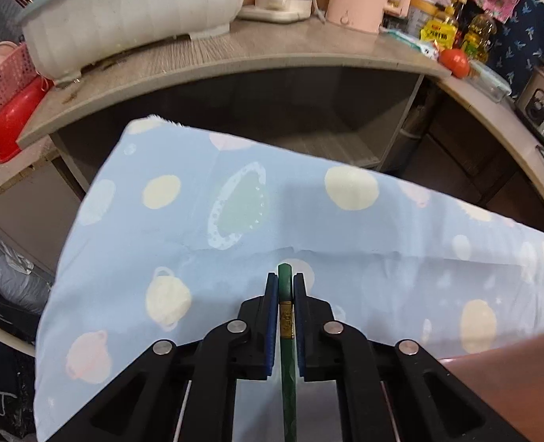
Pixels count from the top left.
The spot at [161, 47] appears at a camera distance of 12 in.
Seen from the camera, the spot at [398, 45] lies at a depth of 16 in.
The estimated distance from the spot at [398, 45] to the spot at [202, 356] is 26 in.
